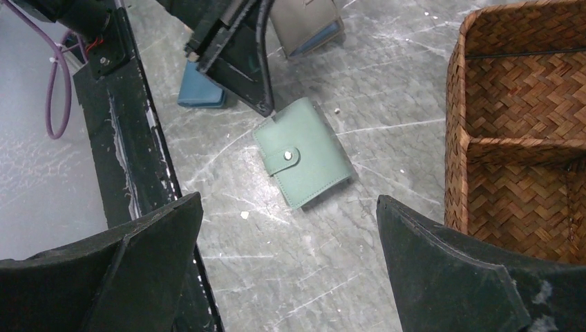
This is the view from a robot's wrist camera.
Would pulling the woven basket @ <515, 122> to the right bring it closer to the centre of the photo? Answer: no
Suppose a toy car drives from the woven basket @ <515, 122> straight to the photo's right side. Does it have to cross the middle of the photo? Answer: no
